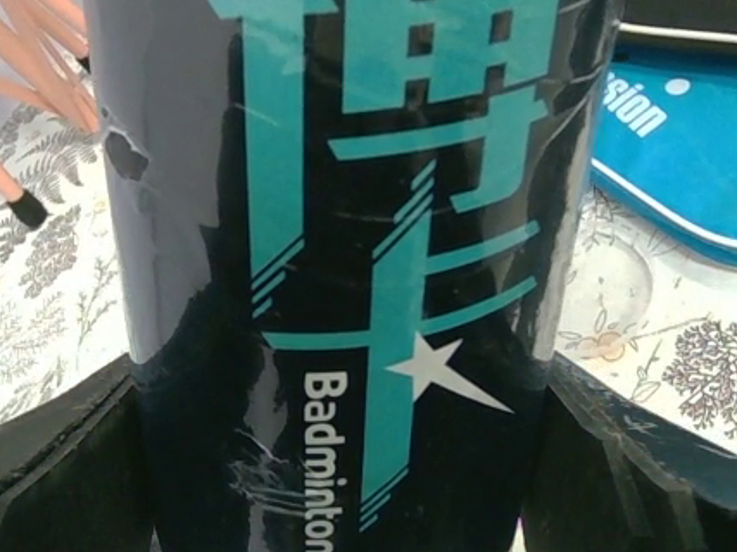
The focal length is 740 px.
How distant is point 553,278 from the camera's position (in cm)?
9.1

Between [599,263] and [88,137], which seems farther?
[88,137]

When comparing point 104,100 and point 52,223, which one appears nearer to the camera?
point 104,100

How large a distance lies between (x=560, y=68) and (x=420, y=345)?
0.105ft

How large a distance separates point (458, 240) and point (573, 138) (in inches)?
0.70

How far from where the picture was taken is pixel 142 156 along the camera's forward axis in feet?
0.247

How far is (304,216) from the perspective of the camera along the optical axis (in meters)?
0.072

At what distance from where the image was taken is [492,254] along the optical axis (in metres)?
0.079

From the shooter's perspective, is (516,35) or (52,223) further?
(52,223)

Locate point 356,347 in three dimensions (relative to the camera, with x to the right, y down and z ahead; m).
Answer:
(-0.001, 0.008, 0.080)

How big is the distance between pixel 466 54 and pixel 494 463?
0.055m

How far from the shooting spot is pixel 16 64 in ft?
1.632

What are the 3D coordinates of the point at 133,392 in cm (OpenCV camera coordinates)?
(-3.5, 1.7, 10.9)

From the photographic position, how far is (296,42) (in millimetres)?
64

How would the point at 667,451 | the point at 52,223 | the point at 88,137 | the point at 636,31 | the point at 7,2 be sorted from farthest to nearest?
the point at 88,137
the point at 52,223
the point at 7,2
the point at 636,31
the point at 667,451

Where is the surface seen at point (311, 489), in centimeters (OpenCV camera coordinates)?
(-0.7, 2.6, 8.9)

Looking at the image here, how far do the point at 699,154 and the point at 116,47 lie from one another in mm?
297

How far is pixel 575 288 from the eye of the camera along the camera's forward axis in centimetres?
33.2

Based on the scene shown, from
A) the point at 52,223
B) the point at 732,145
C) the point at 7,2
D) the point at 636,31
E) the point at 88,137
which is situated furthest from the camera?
the point at 88,137

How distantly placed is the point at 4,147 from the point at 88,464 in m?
0.613

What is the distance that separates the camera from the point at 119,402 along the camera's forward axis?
105 millimetres

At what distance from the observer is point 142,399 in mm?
101
